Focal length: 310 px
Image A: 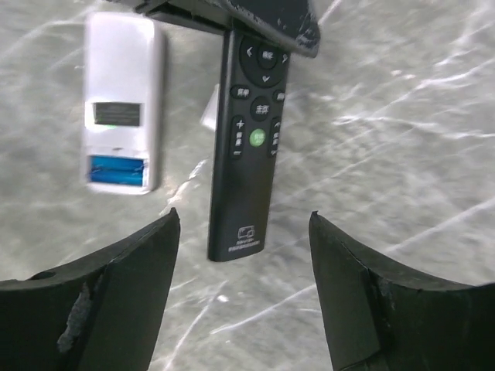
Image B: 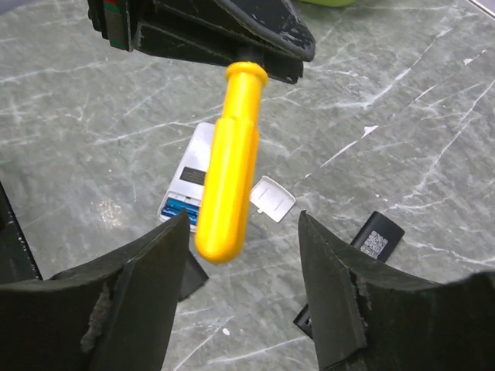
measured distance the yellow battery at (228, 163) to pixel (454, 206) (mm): 343
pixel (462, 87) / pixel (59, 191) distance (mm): 548
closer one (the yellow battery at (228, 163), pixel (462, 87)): yellow battery at (228, 163)
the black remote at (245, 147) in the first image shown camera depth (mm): 155
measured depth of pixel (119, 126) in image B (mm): 400
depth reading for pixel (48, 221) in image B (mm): 352
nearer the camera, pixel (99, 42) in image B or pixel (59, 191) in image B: pixel (59, 191) in image B
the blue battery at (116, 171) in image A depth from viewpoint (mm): 232
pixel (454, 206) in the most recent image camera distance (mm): 353
